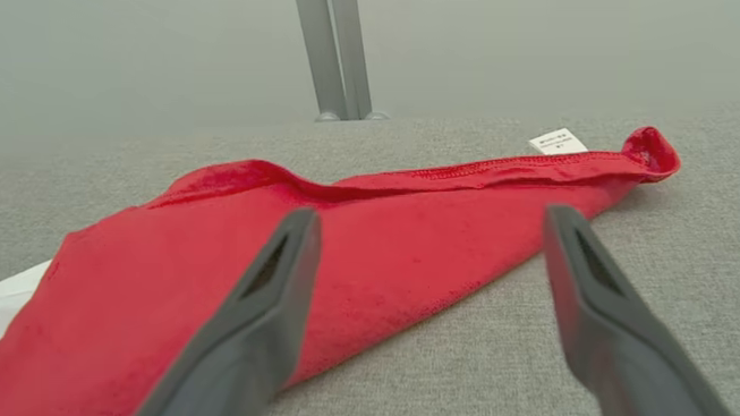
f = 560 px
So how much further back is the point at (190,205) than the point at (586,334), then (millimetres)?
Roughly 213 mm.
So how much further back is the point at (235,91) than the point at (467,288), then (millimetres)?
Roughly 524 mm.
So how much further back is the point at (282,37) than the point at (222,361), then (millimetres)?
Roughly 641 mm.
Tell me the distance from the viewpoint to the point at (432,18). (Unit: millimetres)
That's 669 mm.
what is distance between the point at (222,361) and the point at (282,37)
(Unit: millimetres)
Roughly 690 mm.
